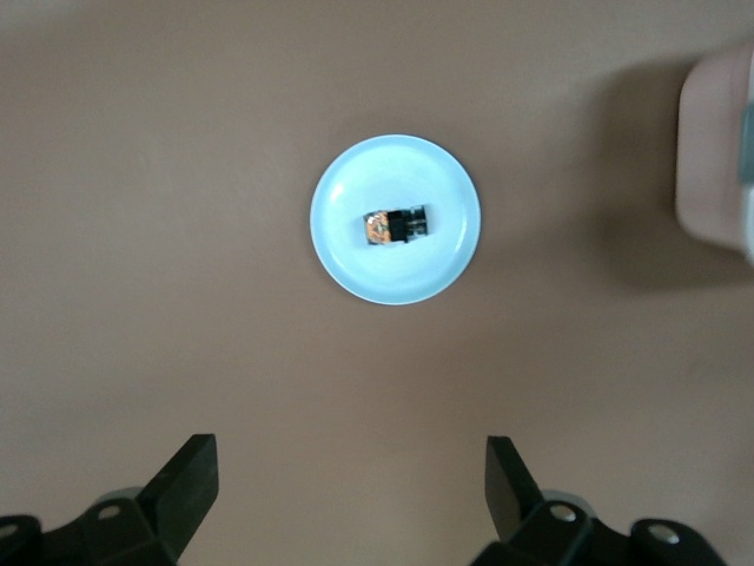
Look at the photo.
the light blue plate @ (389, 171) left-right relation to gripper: right
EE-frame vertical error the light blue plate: up by 16.0 cm
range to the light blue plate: 50.1 cm
